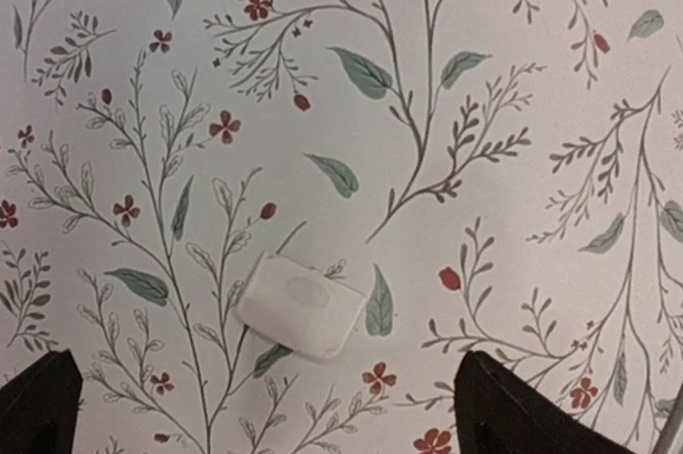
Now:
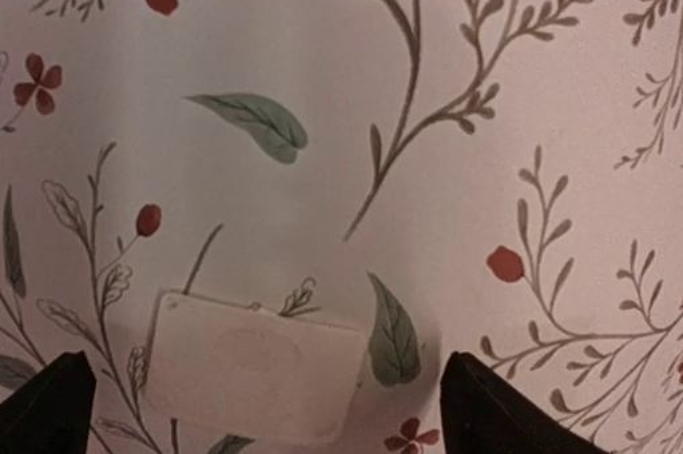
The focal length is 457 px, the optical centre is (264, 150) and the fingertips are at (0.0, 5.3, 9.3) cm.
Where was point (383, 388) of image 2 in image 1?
[368, 336]
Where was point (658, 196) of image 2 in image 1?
[556, 265]
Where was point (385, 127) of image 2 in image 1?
[398, 190]
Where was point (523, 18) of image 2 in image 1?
[483, 148]
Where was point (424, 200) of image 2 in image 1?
[410, 232]
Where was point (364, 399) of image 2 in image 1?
[356, 339]
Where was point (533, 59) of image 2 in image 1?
[485, 171]
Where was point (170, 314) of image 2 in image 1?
[266, 262]
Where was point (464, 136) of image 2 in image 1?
[437, 204]
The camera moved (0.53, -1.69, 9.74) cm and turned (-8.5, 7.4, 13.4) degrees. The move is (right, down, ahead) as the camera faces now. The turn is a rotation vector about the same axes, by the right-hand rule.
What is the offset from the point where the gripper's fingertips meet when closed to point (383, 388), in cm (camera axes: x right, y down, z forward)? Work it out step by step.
In image 1: (368, 336)
Lens distortion: too large to triangulate
Depth ≈ 10.1 cm
Right of the camera ≈ 3.0 cm
Down from the camera ≈ 6.0 cm
Offset = (right, down, depth) - fingertips = (3.0, 6.0, 10.1) - (0.0, 5.3, 9.3) = (3.0, 0.7, 0.8) cm
Would closing now pinch that exact spot? maybe
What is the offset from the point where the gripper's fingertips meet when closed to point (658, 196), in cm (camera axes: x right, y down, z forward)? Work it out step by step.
In image 1: (556, 265)
Lens distortion: too large to triangulate
Depth ≈ 9.1 cm
Right of the camera ≈ 10.6 cm
Down from the camera ≈ 1.2 cm
Offset = (right, down, depth) - fingertips = (10.6, 1.2, 9.1) - (0.0, 5.3, 9.3) = (10.6, -4.1, -0.2) cm
Would closing now pinch that exact spot? no
